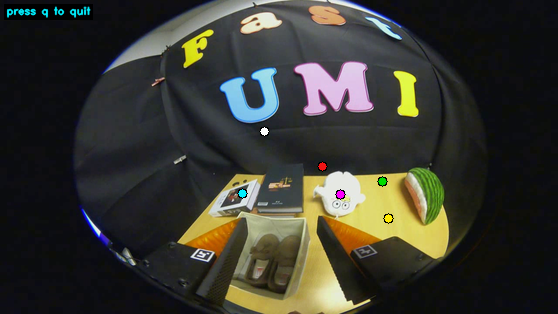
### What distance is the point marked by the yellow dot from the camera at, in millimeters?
381

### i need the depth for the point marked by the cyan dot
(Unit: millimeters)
583

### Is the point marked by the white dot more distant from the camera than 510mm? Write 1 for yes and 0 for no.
1

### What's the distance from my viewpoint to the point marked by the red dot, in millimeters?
777

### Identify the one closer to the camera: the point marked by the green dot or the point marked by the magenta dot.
point marked by the magenta dot

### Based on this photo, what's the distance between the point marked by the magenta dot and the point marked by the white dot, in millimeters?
515

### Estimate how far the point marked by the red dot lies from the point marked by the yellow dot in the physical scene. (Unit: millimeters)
479

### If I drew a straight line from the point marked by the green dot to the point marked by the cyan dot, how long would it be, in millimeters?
651

